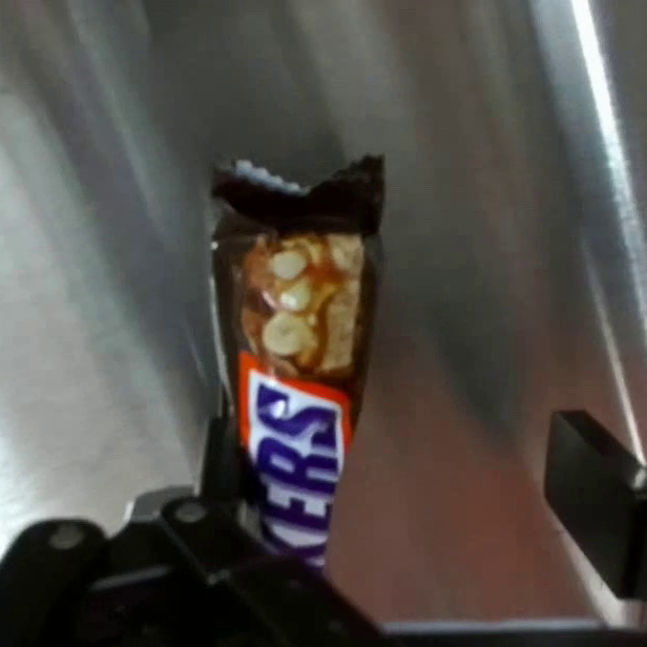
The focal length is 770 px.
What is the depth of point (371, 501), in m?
0.17
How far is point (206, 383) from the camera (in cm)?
16.4
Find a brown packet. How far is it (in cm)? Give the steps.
Position in the image: (296, 232)
Edge pixels: (221, 361), (366, 361)
Apparent size = 366 - 221 = 145 px
Real size ~ 2.7 cm
Distance = focal length * real size / apparent size = 770 * 2.7 / 145 = 14.3 cm
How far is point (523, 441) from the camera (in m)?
0.17
